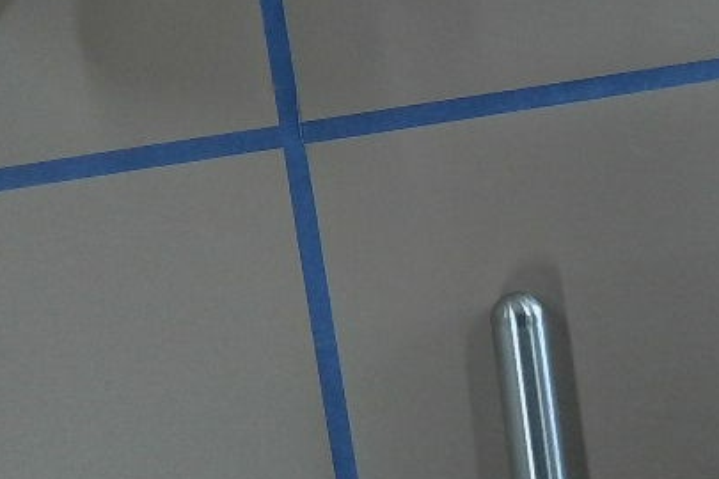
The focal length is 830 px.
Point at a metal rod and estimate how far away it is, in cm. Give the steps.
Location: (517, 314)
Opposite edges: (506, 438), (559, 431)
Size in pixels = sqrt((559 - 506)^2 + (438 - 431)^2) = 53 px
Actual size: about 2.3 cm
Depth = focal length * actual size / size in pixels = 830 * 2.3 / 53 = 36.0 cm
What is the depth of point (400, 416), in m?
0.366
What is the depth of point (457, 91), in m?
0.365
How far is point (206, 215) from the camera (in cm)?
35.9
